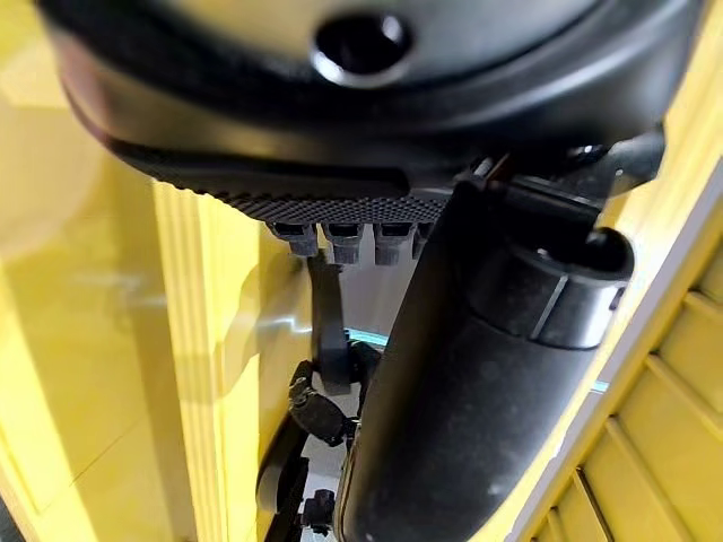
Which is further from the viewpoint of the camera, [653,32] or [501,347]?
[501,347]

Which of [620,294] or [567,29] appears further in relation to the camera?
[620,294]

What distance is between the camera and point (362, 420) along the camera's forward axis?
100mm

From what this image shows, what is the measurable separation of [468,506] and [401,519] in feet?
0.06

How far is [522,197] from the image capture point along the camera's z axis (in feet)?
0.20

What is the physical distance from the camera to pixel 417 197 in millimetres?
75

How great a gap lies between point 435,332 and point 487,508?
0.176 ft

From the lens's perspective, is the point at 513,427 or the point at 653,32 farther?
the point at 513,427

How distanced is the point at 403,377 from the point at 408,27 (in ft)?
0.21

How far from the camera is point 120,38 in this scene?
53mm

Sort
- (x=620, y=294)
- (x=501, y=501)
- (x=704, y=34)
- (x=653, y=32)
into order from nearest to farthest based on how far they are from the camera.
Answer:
(x=653, y=32)
(x=620, y=294)
(x=501, y=501)
(x=704, y=34)

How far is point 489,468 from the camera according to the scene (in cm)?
8.3

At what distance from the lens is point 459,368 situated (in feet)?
0.24

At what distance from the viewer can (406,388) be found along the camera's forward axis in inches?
3.12

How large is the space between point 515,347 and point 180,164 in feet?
0.27

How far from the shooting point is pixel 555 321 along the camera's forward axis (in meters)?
0.07

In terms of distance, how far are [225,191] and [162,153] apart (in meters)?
0.01

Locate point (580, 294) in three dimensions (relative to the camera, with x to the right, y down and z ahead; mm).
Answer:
(37, 2, 63)

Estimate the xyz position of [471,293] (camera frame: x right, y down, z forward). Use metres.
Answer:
(0.018, 0.001, 0.067)

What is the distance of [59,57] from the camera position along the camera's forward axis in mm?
56

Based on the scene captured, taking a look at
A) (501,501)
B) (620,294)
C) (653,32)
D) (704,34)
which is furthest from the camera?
(704,34)

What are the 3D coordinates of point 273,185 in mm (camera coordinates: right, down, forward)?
(-24, -22, 77)
